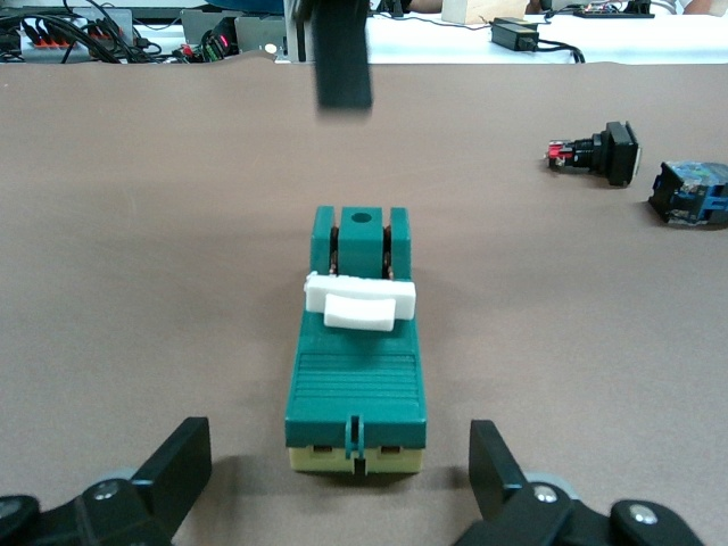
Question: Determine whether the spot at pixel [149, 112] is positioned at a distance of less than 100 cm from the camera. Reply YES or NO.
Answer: YES

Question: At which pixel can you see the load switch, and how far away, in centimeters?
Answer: [357, 341], 15 cm

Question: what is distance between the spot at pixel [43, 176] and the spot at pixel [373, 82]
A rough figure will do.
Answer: I get 38 cm.

